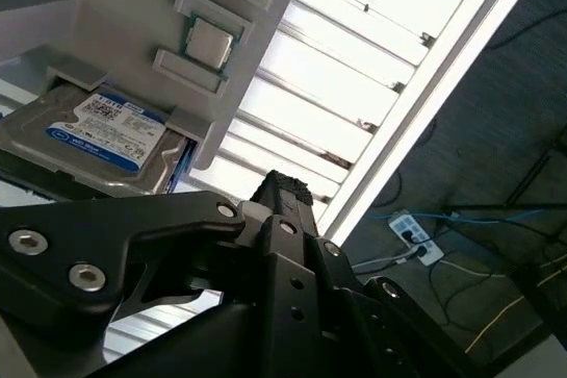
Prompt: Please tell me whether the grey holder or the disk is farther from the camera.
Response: The grey holder

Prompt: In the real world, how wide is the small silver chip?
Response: 3.3 centimeters

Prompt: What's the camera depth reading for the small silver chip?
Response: 31.4 centimeters

